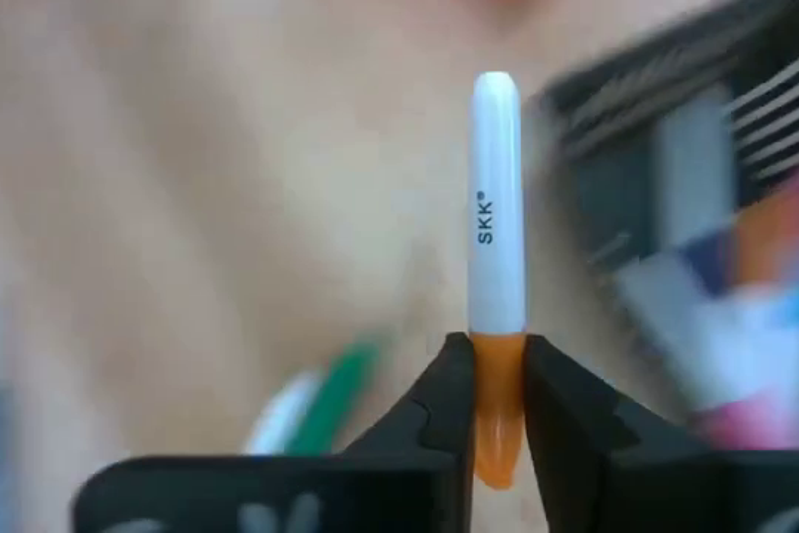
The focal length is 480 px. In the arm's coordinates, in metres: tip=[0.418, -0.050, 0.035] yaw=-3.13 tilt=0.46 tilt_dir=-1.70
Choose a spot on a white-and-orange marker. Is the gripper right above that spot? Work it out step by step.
White-and-orange marker: at (493, 259)
Going straight down, the gripper lands at: (498, 352)
Offset right in the image: about -0.003 m
Offset up in the image: about 0.019 m
Image right, in the arm's axes = (cos(yaw), sin(yaw)) = (cos(-3.13), sin(-3.13)) = (-1.000, -0.012)
Image up, in the arm's axes = (-sin(yaw), cos(yaw)) = (0.012, -1.000)
Move = offset right * image right + offset up * image up = -0.003 * (-1.000, -0.012) + 0.019 * (0.012, -1.000) = (0.003, -0.019) m
Target = tip + move = (0.418, -0.050) + (0.003, -0.019) = (0.421, -0.069) m
Distance to move = sqrt(0.003^2 + (-0.019)^2) = 0.019 m
Lined up (within 0.02 m)? 0.019 < 0.02, so yes
